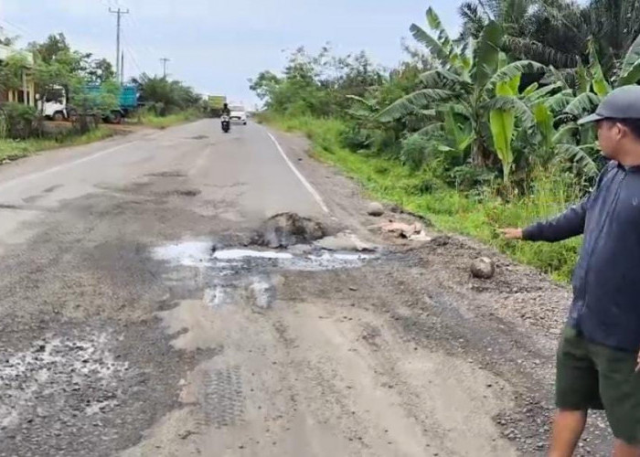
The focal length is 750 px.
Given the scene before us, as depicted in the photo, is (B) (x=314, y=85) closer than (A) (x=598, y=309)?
No

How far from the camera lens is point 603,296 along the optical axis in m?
2.97

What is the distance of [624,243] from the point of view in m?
2.90

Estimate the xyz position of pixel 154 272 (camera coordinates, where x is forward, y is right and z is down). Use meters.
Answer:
(7.32, -1.62, 0.43)

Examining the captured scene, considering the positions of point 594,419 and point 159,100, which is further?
point 159,100

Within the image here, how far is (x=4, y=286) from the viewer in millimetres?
6562

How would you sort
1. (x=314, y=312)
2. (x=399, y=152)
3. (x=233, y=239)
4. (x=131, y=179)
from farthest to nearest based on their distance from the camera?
1. (x=399, y=152)
2. (x=131, y=179)
3. (x=233, y=239)
4. (x=314, y=312)

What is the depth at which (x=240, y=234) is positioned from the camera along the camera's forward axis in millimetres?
9523

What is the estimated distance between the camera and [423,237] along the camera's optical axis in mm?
9766

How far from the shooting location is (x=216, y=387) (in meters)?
4.45

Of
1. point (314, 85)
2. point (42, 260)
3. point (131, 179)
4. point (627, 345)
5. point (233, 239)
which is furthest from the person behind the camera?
point (314, 85)

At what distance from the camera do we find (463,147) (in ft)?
51.4

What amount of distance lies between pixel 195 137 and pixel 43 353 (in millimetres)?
30290

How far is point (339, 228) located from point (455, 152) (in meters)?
6.66

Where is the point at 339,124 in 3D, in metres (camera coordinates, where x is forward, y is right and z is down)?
(36.00, 0.95, -5.00)

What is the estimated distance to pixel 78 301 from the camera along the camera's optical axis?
245 inches

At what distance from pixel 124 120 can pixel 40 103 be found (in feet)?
68.6

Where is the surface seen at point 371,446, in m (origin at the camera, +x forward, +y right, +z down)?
(3.78, 0.26, 1.10)

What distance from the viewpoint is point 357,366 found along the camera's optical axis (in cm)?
491

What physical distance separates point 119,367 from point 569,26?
28.6 m

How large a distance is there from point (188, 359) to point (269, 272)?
2.63 meters

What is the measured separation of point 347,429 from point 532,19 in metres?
29.5

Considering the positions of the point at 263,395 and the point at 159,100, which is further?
the point at 159,100
